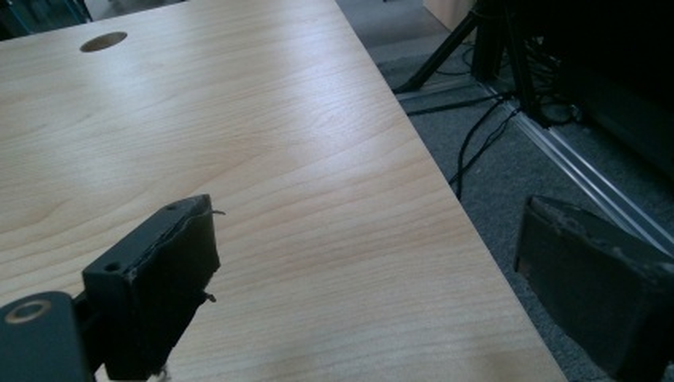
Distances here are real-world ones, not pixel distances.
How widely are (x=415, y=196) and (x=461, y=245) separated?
0.032 m

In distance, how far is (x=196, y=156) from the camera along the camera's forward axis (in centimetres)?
20.1

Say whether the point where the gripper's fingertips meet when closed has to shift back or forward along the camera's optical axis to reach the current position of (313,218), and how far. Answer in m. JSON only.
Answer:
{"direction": "forward", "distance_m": 0.044}

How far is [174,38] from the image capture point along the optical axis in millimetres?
346

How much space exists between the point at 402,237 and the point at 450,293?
29mm

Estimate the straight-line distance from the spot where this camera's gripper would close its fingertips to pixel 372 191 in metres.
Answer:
0.052

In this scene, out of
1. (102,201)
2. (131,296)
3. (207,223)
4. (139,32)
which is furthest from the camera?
(139,32)

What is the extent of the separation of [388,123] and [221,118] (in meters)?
0.109

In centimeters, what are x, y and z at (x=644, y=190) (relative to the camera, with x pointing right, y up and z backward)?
(80.8, 0.1, -89.7)

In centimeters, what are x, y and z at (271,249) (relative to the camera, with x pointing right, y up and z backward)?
(-2.8, -2.5, -14.8)

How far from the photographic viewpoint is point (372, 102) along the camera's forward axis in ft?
0.707

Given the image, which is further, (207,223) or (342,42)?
(342,42)

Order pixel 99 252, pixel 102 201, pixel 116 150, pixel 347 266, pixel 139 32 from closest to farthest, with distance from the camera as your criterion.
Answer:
pixel 347 266, pixel 99 252, pixel 102 201, pixel 116 150, pixel 139 32

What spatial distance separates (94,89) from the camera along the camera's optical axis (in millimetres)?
286

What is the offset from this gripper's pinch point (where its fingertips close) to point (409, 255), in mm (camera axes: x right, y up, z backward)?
(20, -19, -25)

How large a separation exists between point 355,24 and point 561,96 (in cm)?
119.5

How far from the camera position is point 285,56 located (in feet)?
0.913

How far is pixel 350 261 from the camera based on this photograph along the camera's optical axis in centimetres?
13.9

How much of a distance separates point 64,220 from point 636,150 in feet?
3.920

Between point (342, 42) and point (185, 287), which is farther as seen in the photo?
point (342, 42)

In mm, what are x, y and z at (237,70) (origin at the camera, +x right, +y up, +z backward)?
(-78, 95, -274)

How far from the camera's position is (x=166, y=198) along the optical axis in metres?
0.180

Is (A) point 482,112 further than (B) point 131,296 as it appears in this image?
Yes

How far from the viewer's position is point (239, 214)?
16.5 centimetres

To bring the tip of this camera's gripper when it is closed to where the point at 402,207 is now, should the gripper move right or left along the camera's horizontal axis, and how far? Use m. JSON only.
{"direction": "right", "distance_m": 0.021}

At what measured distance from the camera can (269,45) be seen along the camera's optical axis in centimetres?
30.0

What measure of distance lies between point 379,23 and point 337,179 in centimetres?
198.6
